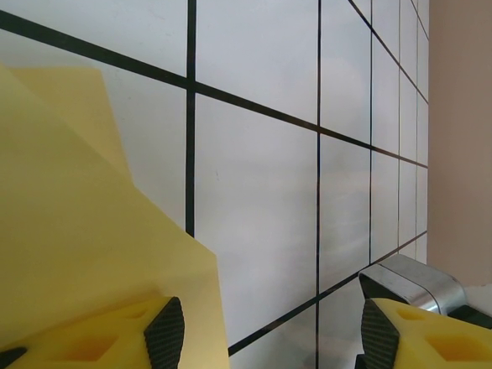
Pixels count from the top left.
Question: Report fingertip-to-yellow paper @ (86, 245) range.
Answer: 5.2 cm

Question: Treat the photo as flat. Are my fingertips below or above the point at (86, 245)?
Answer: below

